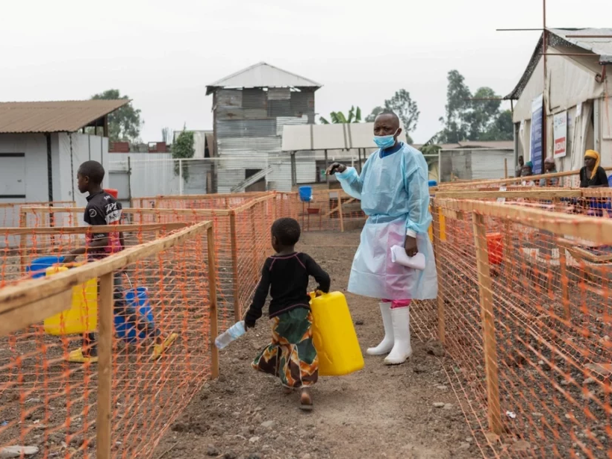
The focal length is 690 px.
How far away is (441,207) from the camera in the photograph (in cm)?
490

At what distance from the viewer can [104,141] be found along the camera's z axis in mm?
19882

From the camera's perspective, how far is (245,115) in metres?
36.3

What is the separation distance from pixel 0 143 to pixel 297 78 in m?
21.0

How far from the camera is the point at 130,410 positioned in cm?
401

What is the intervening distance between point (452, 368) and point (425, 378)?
26 cm

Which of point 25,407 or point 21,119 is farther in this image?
point 21,119

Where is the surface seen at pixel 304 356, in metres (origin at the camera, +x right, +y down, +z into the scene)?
(-0.01, 0.79, 4.27)

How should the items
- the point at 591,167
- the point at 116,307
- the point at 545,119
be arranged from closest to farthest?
the point at 116,307, the point at 591,167, the point at 545,119

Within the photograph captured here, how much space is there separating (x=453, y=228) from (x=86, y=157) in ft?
48.4

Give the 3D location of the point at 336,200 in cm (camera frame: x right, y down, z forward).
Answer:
(89, -86, 2020)

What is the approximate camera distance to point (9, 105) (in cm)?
2064

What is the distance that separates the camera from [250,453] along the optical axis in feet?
11.5

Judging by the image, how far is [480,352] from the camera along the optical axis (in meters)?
4.76

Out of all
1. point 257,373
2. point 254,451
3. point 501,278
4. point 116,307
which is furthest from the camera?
point 501,278

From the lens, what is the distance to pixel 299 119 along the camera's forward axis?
36.0m

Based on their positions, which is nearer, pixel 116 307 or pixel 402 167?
pixel 116 307

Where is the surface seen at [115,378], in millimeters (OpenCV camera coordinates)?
(-1154, 905, 4213)

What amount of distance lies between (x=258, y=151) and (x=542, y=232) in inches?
1228

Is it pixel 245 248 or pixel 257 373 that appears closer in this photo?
pixel 257 373

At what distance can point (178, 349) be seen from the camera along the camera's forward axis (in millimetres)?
5119

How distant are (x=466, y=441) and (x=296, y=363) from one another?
3.86ft

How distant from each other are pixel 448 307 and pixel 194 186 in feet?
85.4
